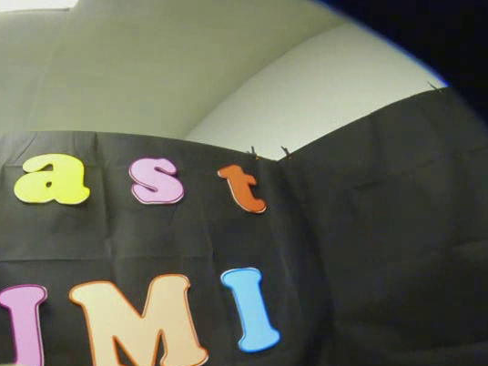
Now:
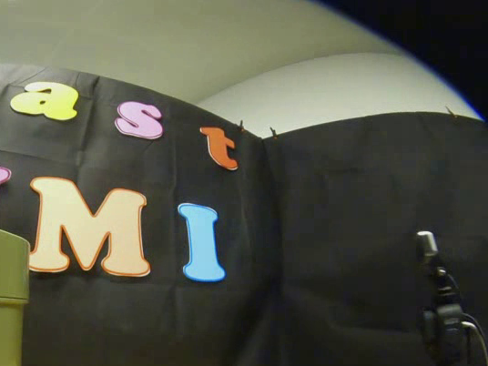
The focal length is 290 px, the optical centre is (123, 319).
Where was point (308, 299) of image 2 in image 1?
[361, 338]
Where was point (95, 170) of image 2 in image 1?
[129, 260]
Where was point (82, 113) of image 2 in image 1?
[95, 188]
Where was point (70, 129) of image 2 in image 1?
[89, 213]
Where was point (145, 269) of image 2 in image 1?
[203, 358]
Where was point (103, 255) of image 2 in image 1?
[160, 355]
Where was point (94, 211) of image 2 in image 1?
[140, 311]
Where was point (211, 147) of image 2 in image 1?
[235, 192]
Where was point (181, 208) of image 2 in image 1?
[224, 277]
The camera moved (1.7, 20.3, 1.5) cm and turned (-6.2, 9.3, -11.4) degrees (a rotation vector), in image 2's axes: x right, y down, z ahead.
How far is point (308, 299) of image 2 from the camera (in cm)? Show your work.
Match in image 1: (361, 338)
Lens distortion: too large to triangulate
Depth ≈ 83.6 cm
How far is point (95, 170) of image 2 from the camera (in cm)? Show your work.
Match in image 1: (129, 260)
Lens distortion: too large to triangulate
Depth ≈ 71.1 cm
